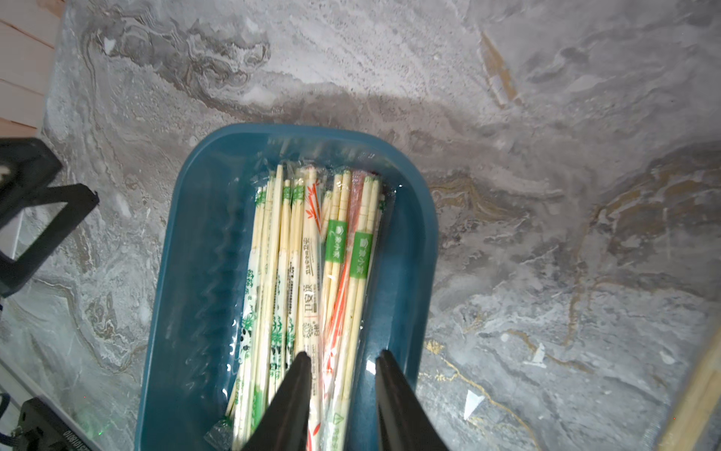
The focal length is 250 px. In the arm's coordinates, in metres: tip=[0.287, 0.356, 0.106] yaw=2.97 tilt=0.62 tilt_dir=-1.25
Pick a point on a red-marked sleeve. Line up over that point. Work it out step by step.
Red-marked sleeve: at (338, 301)
Going straight down, the gripper lands at: (388, 308)
Offset right in the image: about -0.030 m
Offset up in the image: about 0.006 m
Image right, in the arm's axes = (cos(yaw), sin(yaw)) = (cos(2.97), sin(2.97)) = (-0.985, 0.171)
Image up, in the arm's axes = (-sin(yaw), cos(yaw)) = (-0.171, -0.985)
Move = offset right * image right + offset up * image up = -0.030 * (-0.985, 0.171) + 0.006 * (-0.171, -0.985) = (0.029, -0.011) m
New position = tip + move = (0.287, 0.356) + (0.029, -0.011) = (0.316, 0.345) m
Distance to move = sqrt(0.029^2 + (-0.011)^2) = 0.031 m
Lined up to begin with (within 0.02 m)? 0.031 >= 0.02, so no
